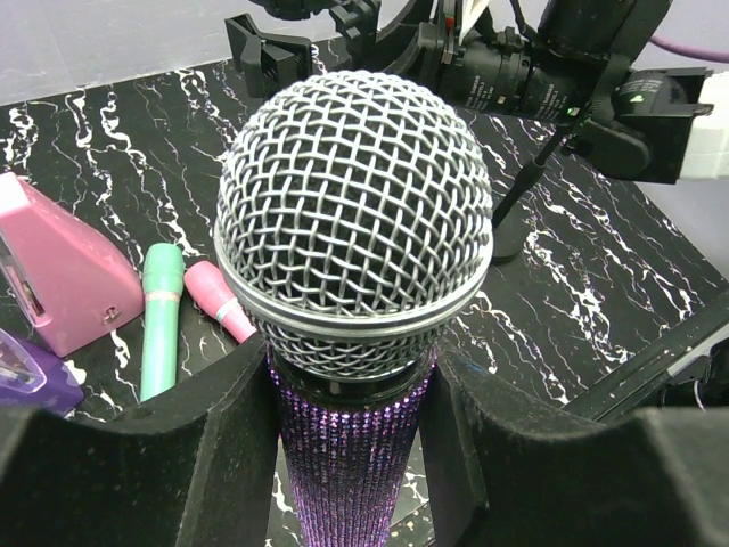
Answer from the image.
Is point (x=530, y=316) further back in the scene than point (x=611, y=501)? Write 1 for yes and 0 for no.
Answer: 1
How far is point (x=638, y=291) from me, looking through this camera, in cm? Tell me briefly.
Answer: Around 64.5 centimetres.
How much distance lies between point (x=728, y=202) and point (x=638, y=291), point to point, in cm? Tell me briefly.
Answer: Roughly 19.8 centimetres.
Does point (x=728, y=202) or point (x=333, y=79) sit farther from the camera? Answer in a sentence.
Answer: Point (x=728, y=202) is the farther one.
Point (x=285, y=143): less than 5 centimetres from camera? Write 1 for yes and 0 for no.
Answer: 0
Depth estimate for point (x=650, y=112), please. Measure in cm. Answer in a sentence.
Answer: It's roughly 30.3 centimetres from the lens.
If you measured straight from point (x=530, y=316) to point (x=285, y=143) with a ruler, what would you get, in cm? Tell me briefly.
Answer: About 58.3 centimetres.
